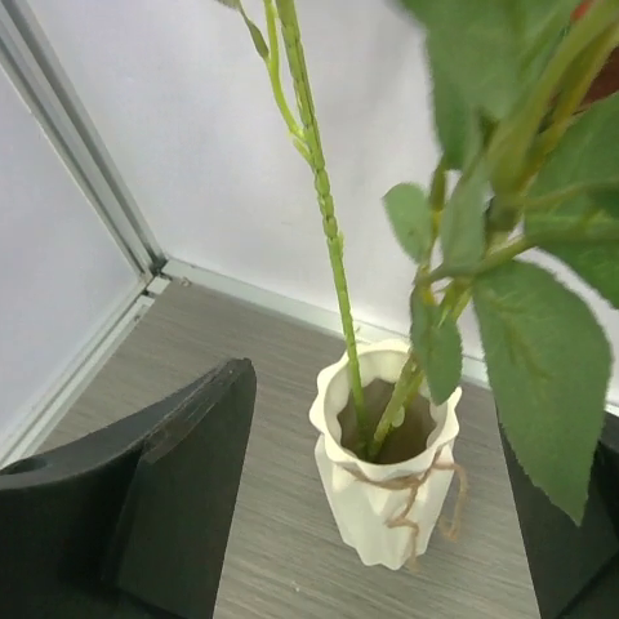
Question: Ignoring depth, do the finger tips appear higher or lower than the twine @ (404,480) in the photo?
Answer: The finger tips are higher in the photo.

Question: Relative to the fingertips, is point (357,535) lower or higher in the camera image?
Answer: Point (357,535) is lower in the camera image.

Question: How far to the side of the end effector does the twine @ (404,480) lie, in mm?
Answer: From here, 12mm right.

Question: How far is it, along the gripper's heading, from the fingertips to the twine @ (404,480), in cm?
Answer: About 1.0cm.

